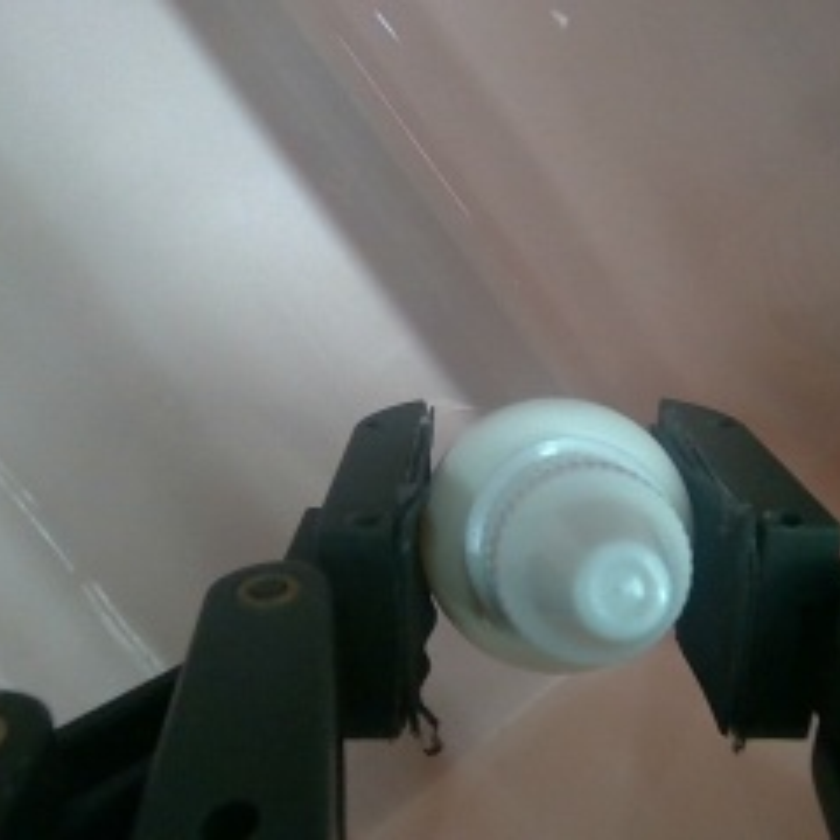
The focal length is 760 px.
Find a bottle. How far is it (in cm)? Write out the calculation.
Position in the image: (561, 533)
Edge pixels: (556, 400), (556, 673)
Apparent span = 673 − 400 = 273 px
True span ≈ 3.0 cm
Depth = focal length × true span / apparent span = 760 × 3.0 / 273 = 8.4 cm
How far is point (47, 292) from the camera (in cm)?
15.9
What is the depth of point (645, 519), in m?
0.077
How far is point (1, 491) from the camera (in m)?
0.157
